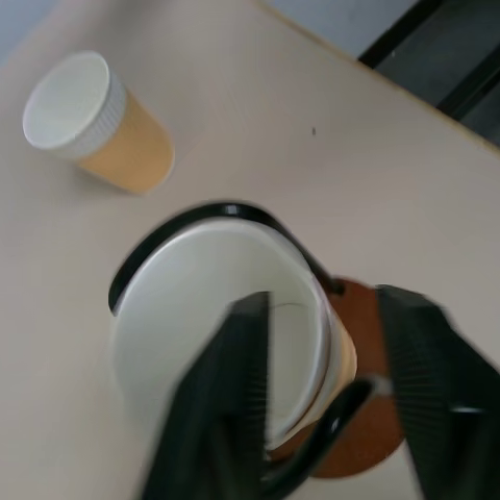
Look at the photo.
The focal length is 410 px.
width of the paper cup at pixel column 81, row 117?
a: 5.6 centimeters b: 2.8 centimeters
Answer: a: 5.6 centimeters
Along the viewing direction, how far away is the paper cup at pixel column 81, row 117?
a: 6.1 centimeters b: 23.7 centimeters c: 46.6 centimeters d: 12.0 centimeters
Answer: b: 23.7 centimeters
